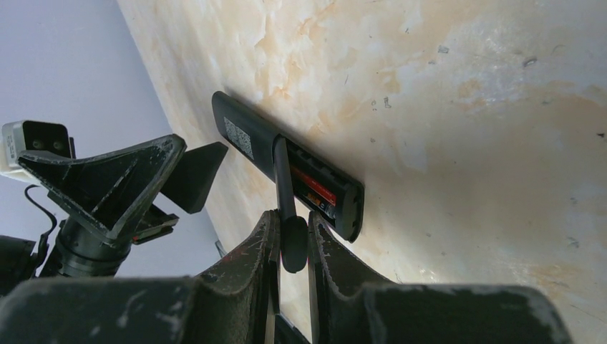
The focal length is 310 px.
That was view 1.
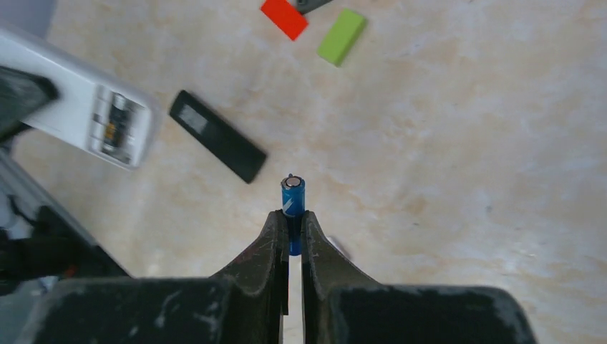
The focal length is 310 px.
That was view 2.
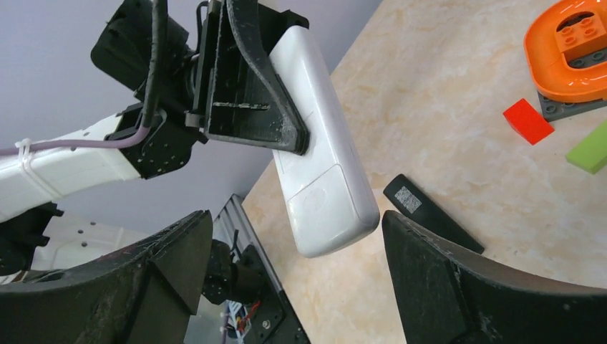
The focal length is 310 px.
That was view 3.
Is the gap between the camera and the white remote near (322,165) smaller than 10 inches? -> yes
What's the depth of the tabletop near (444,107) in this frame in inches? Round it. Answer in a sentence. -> Its depth is about 18 inches.
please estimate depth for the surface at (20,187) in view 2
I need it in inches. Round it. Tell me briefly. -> Roughly 22 inches from the viewpoint.
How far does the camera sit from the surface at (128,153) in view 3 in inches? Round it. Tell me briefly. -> Roughly 12 inches.
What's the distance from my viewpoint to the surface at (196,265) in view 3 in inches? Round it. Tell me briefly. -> About 5 inches from the camera.
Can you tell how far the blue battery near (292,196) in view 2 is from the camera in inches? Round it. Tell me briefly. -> About 5 inches.
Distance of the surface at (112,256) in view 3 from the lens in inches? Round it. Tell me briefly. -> 4 inches, roughly.
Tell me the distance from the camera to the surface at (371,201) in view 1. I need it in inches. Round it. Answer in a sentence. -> That's 6 inches.
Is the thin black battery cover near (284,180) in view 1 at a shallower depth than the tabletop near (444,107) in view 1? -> no
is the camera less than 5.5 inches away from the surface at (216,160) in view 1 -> no
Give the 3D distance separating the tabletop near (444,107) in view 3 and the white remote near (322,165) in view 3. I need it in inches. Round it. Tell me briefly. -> Looks like 14 inches.
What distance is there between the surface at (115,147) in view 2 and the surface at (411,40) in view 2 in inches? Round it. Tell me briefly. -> Somewhere around 10 inches.
